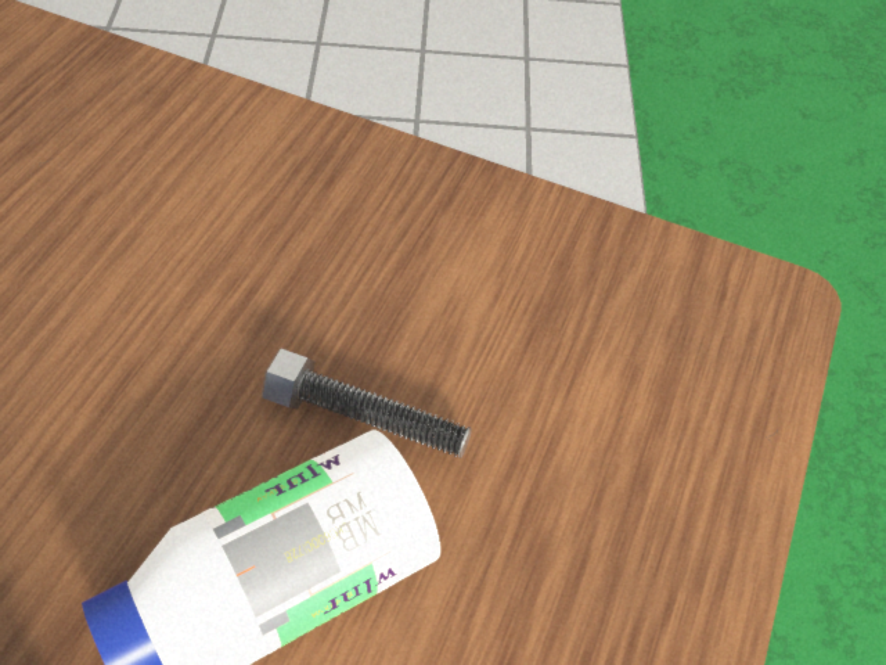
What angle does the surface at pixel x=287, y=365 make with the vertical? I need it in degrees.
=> 90
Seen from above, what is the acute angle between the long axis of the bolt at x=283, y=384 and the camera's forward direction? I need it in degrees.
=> 74
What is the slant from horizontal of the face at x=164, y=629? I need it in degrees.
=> 41
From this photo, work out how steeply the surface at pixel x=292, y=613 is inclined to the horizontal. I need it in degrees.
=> 65
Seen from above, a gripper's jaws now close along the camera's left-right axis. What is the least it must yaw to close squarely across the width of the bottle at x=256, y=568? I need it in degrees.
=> 54
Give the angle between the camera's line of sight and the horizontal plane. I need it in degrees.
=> 54
